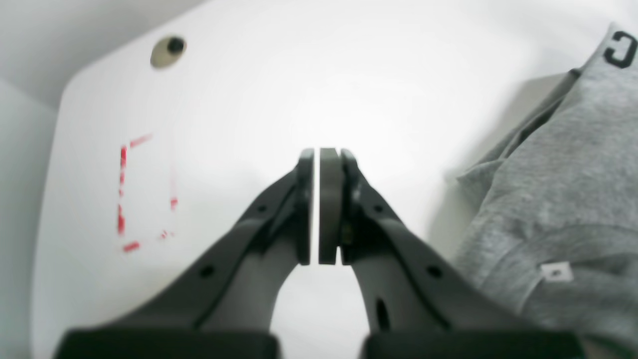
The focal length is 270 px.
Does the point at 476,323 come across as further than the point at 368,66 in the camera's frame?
No

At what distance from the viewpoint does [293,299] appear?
22.8cm

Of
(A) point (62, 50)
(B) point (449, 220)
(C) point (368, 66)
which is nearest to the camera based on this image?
(B) point (449, 220)

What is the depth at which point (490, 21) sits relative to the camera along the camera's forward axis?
25.9 centimetres

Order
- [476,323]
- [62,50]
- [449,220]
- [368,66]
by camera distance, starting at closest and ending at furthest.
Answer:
[476,323] → [449,220] → [368,66] → [62,50]

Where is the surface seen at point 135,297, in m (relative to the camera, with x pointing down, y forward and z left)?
(0.121, 0.282, 0.199)

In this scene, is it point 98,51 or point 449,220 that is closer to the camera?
point 449,220

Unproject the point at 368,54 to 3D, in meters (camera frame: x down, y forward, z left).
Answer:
(-0.141, 0.298, -0.048)

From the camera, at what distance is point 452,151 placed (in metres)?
0.228

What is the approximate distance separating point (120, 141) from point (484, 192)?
18.25 inches

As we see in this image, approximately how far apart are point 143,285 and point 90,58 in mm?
520

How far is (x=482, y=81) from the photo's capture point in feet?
0.792

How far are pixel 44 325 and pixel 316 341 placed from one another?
0.334 m

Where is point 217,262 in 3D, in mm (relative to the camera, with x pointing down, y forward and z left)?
(19, 64, 25)

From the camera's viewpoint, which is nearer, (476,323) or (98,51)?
(476,323)

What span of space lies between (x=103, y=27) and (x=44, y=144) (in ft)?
0.943

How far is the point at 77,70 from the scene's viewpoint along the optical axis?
55.6 cm

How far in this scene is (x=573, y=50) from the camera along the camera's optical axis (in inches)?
8.76

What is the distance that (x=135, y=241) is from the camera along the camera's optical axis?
0.312 meters

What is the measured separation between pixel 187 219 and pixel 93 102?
0.348 m

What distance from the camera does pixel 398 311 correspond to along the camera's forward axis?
2.66 inches

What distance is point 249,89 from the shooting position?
1.127 ft

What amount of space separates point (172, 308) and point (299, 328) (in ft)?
0.622
